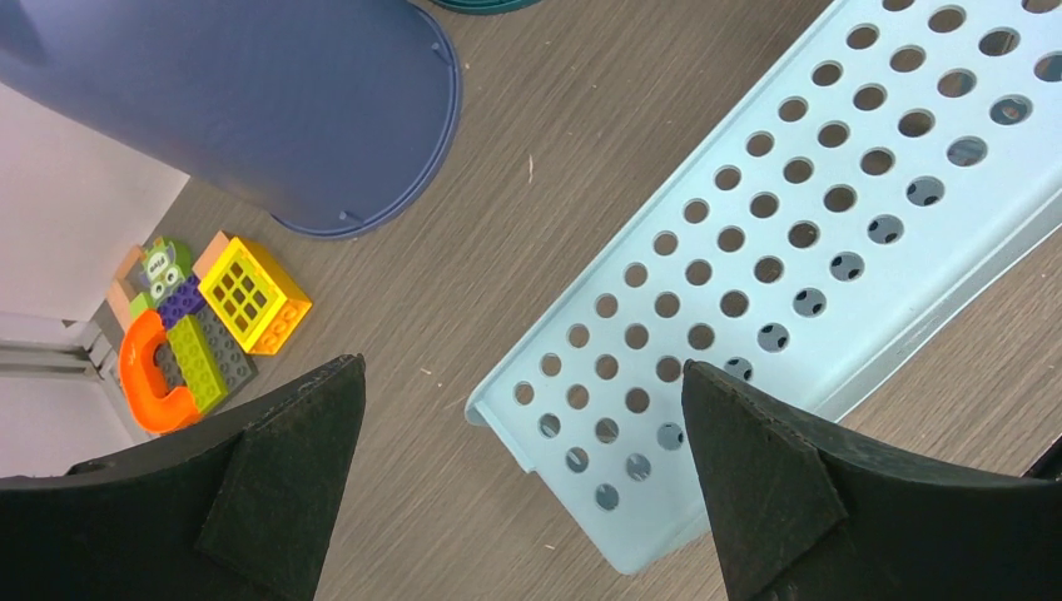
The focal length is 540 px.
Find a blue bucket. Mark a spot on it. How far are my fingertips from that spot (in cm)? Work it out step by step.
Where the fingertips would meet: pixel (521, 369), depth ≈ 14.9 cm
Blue bucket: pixel (286, 97), depth ≈ 34.6 cm
Forward = object depth − fingertip depth = 34.6 − 14.9 = 19.7 cm
Right of the fingertips ≈ -15.5 cm
Down from the fingertips ≈ -15.1 cm
Straight-line distance = √(forward² + right² + down²) = √(19.7² + (-15.5)² + (-15.1)²) = 29.3 cm
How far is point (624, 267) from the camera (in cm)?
17.9
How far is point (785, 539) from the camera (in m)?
0.089
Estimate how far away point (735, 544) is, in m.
0.111
